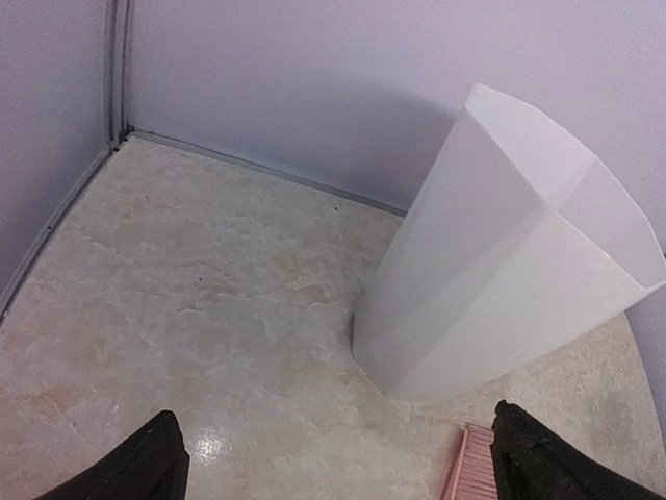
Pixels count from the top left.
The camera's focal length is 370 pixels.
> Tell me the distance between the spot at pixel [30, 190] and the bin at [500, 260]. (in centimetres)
49.0 centimetres
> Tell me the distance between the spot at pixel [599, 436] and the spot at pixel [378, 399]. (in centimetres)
41.6 centimetres
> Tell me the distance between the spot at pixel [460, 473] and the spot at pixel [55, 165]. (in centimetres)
62.6 centimetres
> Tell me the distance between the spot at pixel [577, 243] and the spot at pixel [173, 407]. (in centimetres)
34.6 centimetres
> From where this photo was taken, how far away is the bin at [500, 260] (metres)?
0.204 metres
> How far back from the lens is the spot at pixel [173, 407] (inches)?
11.9 inches
